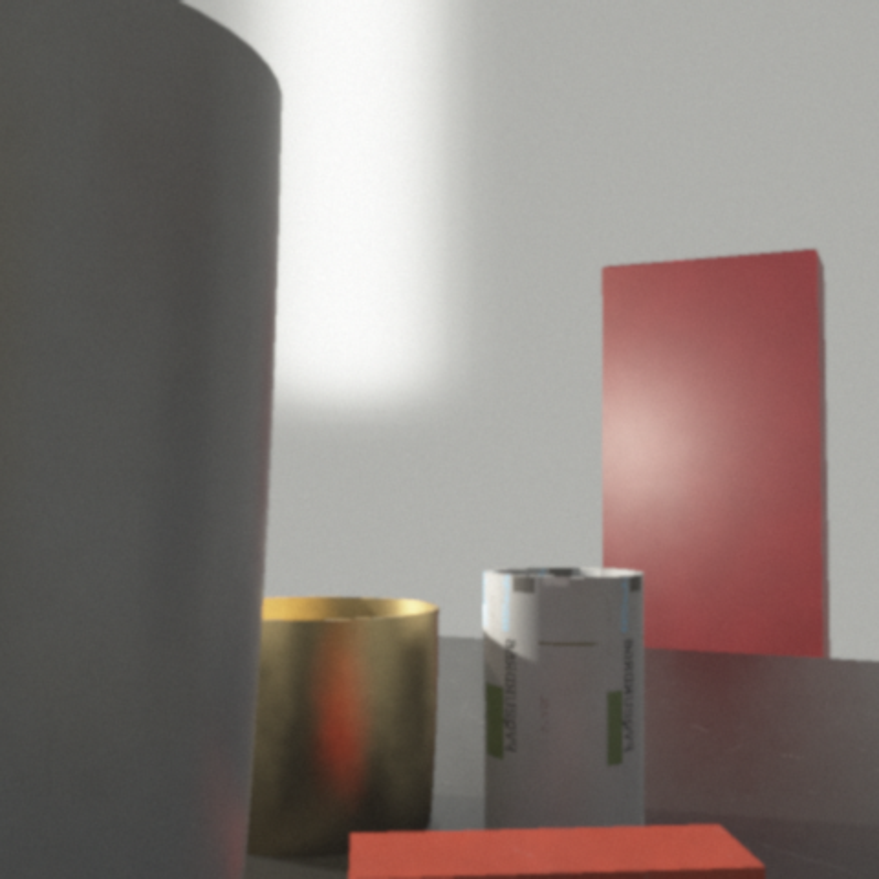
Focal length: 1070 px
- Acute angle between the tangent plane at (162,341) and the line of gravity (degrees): 1 deg
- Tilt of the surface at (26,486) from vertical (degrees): 2 deg
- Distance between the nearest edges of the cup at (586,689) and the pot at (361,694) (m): 0.019 m
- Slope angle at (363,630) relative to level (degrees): 90 deg
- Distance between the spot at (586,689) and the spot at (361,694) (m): 0.084 m
